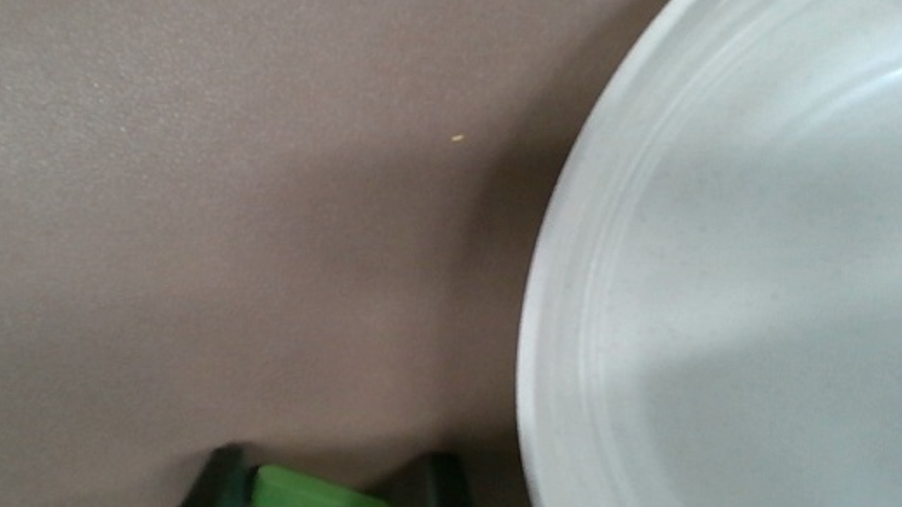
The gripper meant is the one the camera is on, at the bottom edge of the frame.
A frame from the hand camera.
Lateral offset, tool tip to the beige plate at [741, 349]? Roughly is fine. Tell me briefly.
Best guess: 86 mm right.
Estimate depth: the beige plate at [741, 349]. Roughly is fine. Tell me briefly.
Roughly 140 mm.
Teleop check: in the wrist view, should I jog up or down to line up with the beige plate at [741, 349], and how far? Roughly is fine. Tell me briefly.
Estimate: 40 mm up.
